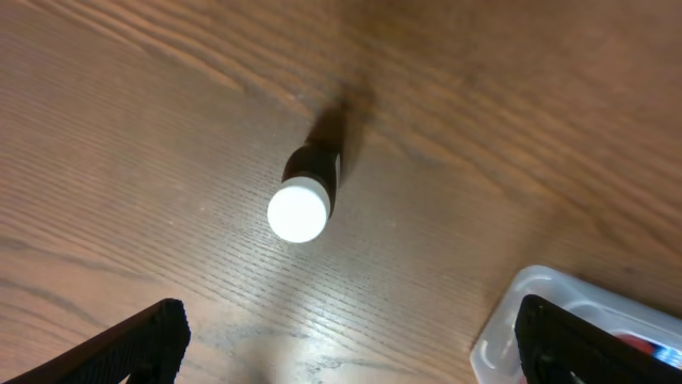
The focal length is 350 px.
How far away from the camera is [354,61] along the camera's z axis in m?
0.253

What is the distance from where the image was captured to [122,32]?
25.2 centimetres

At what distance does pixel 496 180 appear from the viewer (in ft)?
0.894

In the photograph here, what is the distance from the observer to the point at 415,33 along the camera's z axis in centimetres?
24.7

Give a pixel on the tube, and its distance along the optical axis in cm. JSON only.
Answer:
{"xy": [302, 205], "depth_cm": 16.4}

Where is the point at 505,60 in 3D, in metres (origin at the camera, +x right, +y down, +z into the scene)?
(0.117, -0.096, 0.250)

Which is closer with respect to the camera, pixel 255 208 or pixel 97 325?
pixel 255 208

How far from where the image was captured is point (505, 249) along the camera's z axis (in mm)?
286

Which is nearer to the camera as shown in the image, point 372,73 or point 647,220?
point 372,73

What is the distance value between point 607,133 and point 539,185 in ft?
0.202

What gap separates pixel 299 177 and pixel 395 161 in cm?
11.7

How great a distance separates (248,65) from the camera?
0.838 ft

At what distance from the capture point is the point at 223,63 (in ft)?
0.839

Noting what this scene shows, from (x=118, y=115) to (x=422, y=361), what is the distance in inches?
12.99

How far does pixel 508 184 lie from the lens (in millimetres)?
273

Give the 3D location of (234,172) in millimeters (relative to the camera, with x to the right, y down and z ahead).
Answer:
(-87, -16, 276)

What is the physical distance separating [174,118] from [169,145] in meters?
0.021

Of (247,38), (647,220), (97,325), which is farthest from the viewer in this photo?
(97,325)
